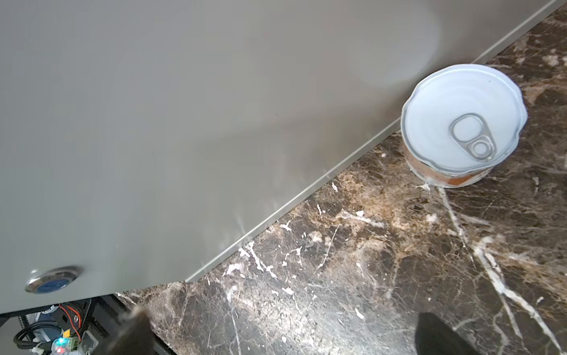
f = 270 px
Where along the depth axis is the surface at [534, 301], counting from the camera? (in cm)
20.2 centimetres
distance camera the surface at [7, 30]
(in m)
0.073 metres
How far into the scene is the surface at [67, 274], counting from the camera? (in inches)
6.8 inches
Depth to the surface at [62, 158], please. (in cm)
11.3 centimetres
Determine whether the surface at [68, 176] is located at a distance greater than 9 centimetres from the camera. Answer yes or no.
yes
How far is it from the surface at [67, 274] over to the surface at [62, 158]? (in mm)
100 millimetres
